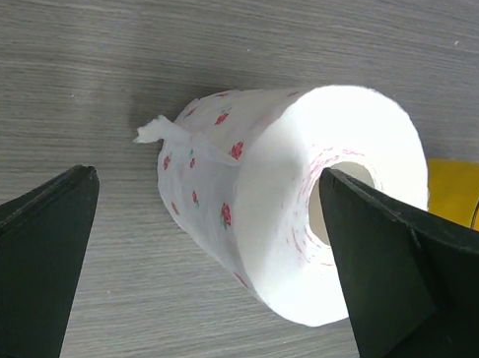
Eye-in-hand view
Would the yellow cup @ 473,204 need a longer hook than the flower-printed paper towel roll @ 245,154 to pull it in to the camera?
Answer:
Yes.
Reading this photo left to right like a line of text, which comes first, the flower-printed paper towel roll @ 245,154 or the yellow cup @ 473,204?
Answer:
The flower-printed paper towel roll.
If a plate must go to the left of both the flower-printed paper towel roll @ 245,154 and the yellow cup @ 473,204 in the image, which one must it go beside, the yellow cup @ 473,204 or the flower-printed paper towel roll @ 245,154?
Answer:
The flower-printed paper towel roll.
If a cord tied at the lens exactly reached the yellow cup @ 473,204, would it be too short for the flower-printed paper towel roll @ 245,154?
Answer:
No.
